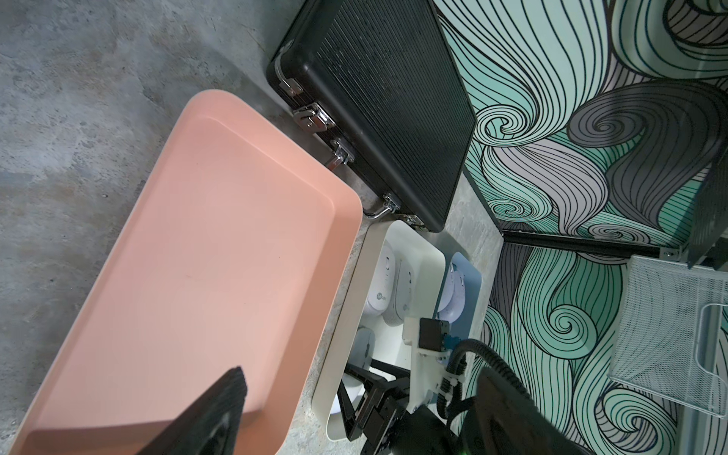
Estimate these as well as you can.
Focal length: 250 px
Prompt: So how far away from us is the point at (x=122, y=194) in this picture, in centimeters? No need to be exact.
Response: ~18 cm

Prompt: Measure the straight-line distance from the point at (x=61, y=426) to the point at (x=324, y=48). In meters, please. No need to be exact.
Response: ~0.32 m

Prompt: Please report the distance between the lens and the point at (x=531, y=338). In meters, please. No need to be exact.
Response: ~0.73 m

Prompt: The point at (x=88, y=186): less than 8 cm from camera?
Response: no

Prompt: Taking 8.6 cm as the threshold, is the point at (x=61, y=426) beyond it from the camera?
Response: yes

